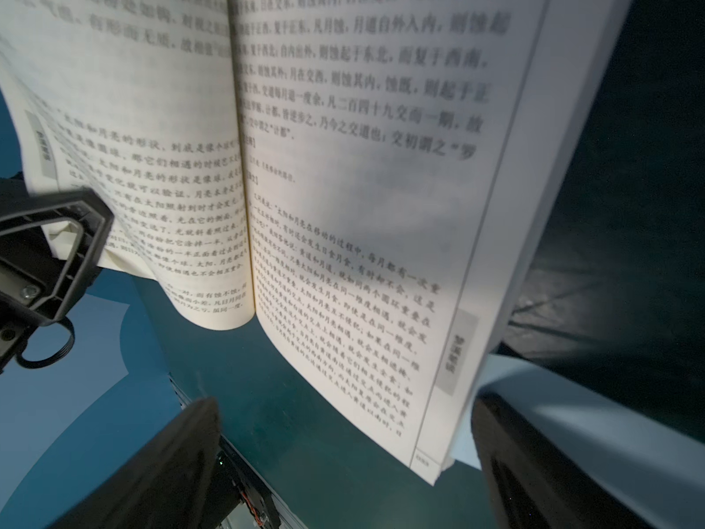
[INFO] depth at the surface at (424,502): 141 mm
[INFO] viewer distance to the surface at (479,317): 88 mm
[INFO] the surface at (66,438) or the sticky note at (462,451) nearer camera: the sticky note at (462,451)
[INFO] the surface at (562,232) camera distance: 71 mm
[INFO] the surface at (469,74) camera depth: 68 mm
[INFO] direct distance the surface at (424,502)–the surface at (479,317): 103 mm
[INFO] the surface at (480,43) distance to camera: 65 mm
